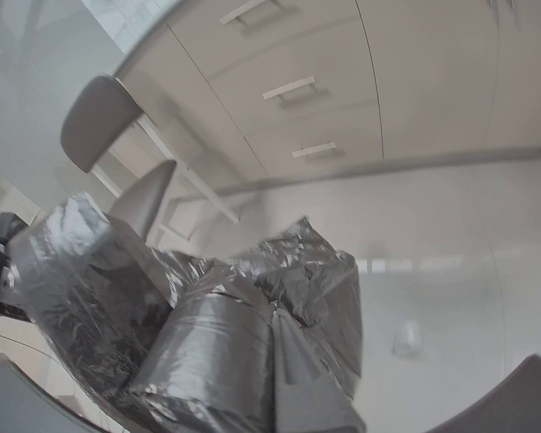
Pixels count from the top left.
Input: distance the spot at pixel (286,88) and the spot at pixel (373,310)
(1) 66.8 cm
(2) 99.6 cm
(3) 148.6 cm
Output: 1
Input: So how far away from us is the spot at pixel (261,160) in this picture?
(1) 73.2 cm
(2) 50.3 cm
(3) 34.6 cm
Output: 1
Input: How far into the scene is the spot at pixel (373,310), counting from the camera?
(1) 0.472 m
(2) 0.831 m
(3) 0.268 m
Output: 1
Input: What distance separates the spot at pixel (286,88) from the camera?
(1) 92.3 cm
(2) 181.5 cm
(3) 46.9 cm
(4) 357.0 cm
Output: 3
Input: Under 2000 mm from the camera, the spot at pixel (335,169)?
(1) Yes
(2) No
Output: 1
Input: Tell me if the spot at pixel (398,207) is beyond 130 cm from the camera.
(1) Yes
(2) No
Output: 2
